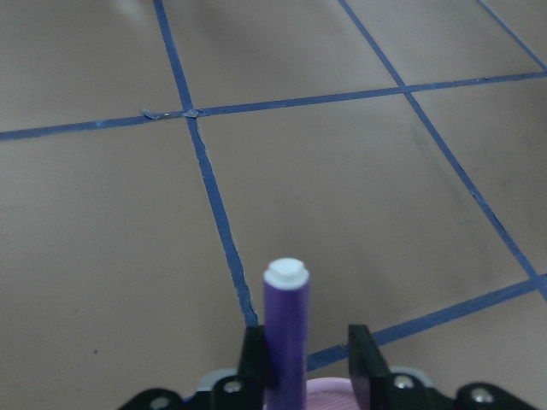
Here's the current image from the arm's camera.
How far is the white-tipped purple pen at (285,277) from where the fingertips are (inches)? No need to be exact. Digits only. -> 2
